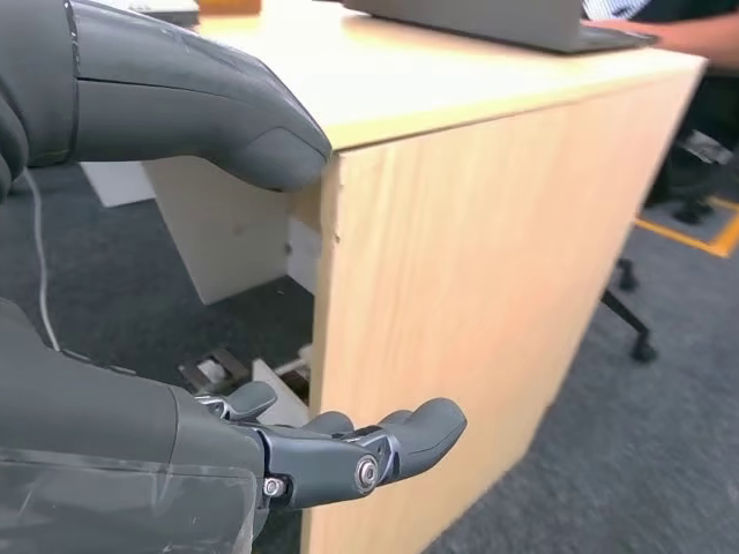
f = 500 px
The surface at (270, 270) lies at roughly 1423 millimeters from the camera.
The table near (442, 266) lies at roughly 426 millimeters from the camera.
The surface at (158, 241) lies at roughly 1529 millimeters from the camera.
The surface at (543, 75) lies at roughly 451 millimeters from the camera.
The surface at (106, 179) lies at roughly 1709 millimeters from the camera.
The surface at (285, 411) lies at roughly 940 millimeters from the camera.
